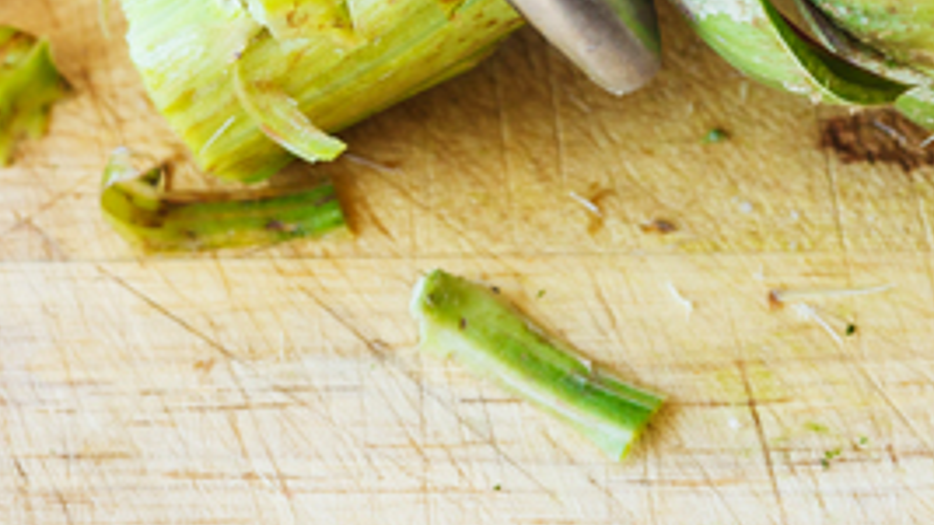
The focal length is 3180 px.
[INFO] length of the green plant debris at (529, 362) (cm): 2.6
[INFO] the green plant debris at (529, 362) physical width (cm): 0.6
